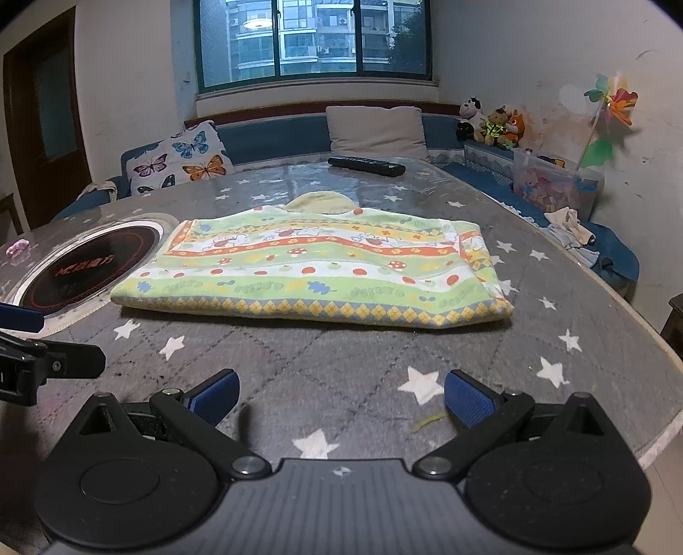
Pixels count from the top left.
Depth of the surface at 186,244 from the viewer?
Around 288 millimeters.
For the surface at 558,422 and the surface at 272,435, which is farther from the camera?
My answer is the surface at 272,435.
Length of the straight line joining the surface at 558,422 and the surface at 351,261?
That's roughly 182 millimeters.
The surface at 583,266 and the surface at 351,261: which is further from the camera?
The farther one is the surface at 583,266.
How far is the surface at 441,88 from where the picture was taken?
Roughly 2254 millimeters from the viewpoint.
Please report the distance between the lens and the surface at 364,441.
Roughly 141 millimeters from the viewpoint.
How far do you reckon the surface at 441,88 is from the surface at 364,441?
That's roughly 2965 millimeters.
